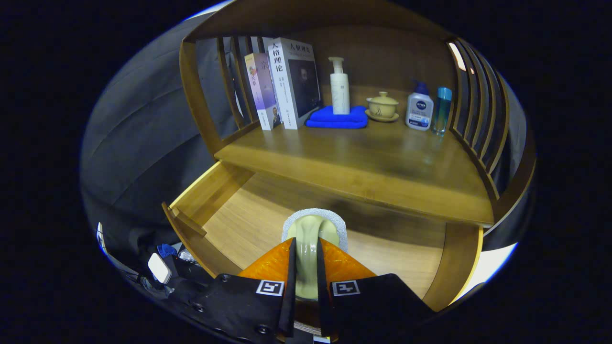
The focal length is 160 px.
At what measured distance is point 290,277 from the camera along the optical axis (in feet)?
0.25

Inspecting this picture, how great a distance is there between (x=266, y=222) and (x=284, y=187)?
10.6cm

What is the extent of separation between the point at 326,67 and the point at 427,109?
1.001 ft

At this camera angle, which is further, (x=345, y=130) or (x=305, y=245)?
(x=345, y=130)

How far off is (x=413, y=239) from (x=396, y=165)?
15.0 cm

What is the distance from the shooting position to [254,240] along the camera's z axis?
249 millimetres

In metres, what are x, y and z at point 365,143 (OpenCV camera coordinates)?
(0.096, -0.072, 0.259)

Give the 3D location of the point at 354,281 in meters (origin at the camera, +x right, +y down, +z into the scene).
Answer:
(0.023, 0.063, 0.064)

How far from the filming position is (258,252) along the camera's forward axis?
0.752ft

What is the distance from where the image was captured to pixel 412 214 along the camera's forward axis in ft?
0.47

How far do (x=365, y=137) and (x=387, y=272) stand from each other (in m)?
0.27

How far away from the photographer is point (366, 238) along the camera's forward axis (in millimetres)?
226

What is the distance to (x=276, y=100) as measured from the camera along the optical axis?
331 millimetres

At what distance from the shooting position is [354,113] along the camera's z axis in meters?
0.32

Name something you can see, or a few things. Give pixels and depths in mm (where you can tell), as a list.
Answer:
- open drawer (248,215): 296 mm
- pale handle (307,248): 124 mm
- countertop (363,157): 224 mm
- bright blue folded towel (337,119): 314 mm
- white pump bottle (339,88): 299 mm
- teal bottle (442,110)

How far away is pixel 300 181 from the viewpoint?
20.5 centimetres

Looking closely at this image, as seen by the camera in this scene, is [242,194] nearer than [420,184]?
No

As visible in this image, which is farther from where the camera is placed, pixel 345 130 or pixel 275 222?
pixel 345 130
